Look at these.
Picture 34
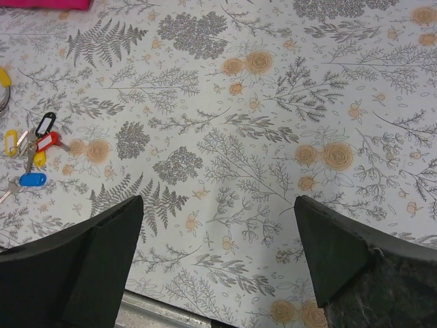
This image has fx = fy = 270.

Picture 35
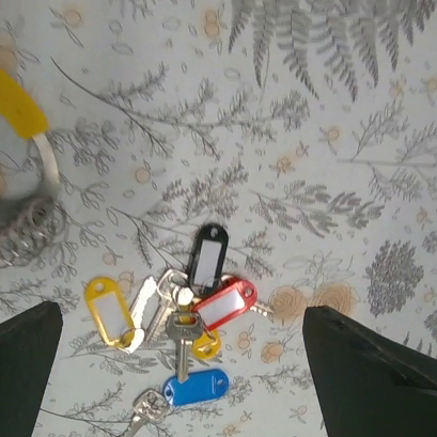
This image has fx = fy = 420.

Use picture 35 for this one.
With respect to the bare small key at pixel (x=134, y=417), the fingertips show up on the right side of the frame.
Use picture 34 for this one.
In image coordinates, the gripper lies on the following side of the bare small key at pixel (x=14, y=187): right.
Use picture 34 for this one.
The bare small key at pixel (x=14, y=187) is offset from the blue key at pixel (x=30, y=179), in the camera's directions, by 1.2 inches left, 0.5 inches down and 0.2 inches forward.
